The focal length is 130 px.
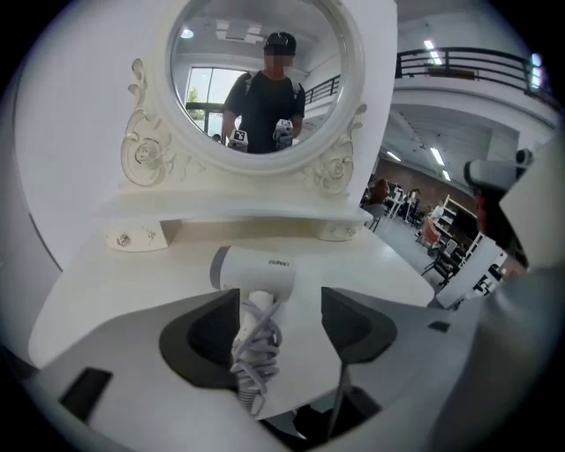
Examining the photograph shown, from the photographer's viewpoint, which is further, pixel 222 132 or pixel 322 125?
pixel 322 125

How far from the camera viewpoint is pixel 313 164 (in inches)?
13.93

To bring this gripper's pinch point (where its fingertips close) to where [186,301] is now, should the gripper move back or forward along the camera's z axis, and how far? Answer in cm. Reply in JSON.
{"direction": "back", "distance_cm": 5.1}

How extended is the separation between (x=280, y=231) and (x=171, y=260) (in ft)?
0.913

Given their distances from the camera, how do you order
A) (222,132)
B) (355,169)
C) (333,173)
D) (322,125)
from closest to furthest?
1. (222,132)
2. (322,125)
3. (333,173)
4. (355,169)

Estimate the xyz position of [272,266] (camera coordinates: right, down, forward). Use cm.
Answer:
(-1.4, 5.6, 17.6)

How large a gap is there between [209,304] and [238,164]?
302mm

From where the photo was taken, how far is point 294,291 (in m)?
0.226

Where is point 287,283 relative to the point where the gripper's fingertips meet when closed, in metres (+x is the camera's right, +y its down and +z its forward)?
(-0.001, 0.027, 0.063)

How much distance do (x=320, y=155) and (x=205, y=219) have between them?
373 millimetres

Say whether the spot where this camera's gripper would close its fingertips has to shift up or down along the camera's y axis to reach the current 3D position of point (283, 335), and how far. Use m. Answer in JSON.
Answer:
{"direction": "down", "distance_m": 0.105}

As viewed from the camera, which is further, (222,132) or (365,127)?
(365,127)

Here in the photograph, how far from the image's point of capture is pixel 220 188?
1.040 ft

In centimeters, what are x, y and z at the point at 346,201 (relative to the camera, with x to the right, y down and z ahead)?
(24.1, -8.8, 46.7)

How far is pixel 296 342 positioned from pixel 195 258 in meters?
0.240

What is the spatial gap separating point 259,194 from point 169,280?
0.286 metres

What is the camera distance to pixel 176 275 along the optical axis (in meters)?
0.197

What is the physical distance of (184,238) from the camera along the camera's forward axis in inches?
11.02

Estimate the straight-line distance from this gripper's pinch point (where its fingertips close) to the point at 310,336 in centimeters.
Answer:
12.7

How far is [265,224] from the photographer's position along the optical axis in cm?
39.9

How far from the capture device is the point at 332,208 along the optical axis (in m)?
0.369

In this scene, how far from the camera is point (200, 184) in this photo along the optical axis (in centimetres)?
29.5

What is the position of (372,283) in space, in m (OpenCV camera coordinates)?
(0.210, 0.138, 0.262)

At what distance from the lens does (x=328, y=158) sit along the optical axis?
13.88 inches

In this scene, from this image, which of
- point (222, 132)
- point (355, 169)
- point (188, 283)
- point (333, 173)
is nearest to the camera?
point (188, 283)

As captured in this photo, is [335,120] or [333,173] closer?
[335,120]

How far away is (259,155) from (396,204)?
490.1 centimetres
